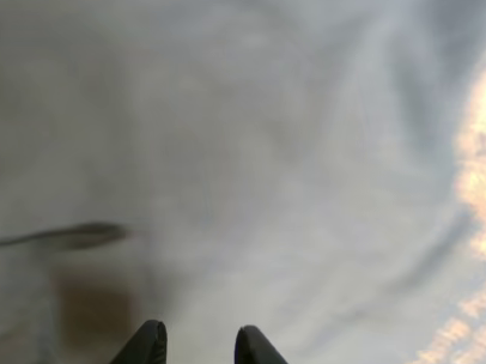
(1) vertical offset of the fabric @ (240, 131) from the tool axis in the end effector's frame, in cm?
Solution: up by 3.8
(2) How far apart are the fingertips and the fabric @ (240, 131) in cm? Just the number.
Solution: 6.5
